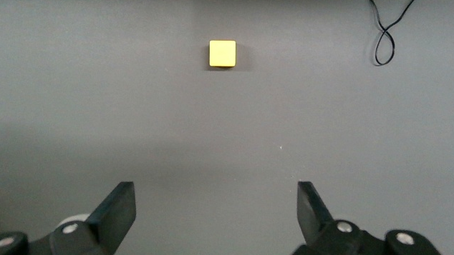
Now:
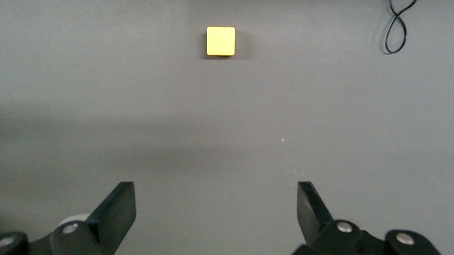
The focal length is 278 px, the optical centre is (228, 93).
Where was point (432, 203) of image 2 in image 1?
[425, 209]
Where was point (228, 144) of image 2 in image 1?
[229, 151]
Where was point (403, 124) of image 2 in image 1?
[395, 132]
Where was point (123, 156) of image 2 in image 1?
[129, 162]
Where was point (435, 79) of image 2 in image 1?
[422, 89]
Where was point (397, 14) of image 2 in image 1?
[385, 29]
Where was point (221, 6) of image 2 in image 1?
[223, 22]
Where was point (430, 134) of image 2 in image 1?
[421, 141]
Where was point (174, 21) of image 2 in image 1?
[179, 35]
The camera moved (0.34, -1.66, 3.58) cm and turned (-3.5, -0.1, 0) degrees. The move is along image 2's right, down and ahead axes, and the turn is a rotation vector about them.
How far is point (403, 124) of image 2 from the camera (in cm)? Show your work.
In image 1: (395, 132)
Lens distortion: small
Corrected for the turn = (395, 132) rotated by (3.5, 0.1, 0) degrees = (395, 115)
Disparity in y = 115 - 124 = -9 px, too small to triangulate
Depth ≈ 57.0 cm
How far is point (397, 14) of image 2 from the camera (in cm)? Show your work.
In image 1: (385, 29)
Lens distortion: small
Corrected for the turn = (385, 29) rotated by (3.5, 0.1, 0) degrees = (388, 11)
Disparity in x = 388 - 397 = -9 px, too small to triangulate
Depth ≈ 53.4 cm
